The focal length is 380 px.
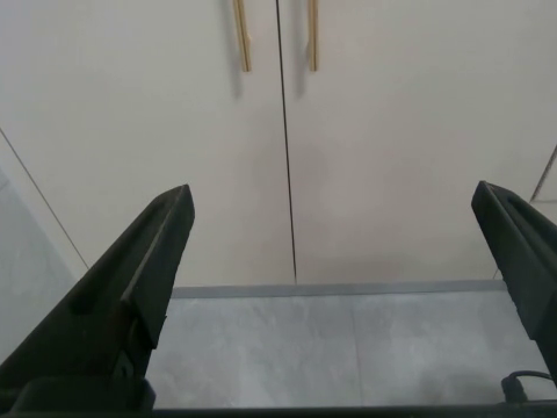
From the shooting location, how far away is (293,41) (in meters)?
0.446

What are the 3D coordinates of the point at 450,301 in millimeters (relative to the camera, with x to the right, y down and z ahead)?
(392, 210, 833)

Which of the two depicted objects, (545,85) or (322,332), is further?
(322,332)

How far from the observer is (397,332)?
2.592 feet

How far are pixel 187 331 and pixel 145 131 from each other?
47.4cm

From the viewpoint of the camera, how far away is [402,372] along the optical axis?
73.1cm

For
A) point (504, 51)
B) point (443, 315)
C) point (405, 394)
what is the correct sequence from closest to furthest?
point (504, 51)
point (405, 394)
point (443, 315)

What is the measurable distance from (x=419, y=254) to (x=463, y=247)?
8.0 centimetres

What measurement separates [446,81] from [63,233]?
2.142 feet

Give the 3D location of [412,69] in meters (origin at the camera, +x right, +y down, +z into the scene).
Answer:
(0.166, -0.174, 0.460)

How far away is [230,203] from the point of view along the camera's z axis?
0.614 m

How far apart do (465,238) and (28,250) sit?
0.732 meters

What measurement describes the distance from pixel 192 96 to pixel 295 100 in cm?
13.3

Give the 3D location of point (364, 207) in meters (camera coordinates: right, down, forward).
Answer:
(0.140, -0.003, 0.609)

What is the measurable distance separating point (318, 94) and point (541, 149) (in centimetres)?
33.9

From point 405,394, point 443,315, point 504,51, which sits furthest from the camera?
point 443,315

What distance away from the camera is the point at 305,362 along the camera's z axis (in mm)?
760

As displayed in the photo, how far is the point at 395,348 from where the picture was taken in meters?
0.764

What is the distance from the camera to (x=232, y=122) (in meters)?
0.520

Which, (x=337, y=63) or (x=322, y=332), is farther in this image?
(x=322, y=332)

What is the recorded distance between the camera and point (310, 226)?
639 millimetres

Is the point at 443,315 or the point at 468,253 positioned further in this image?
the point at 443,315

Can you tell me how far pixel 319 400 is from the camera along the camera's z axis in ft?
2.328
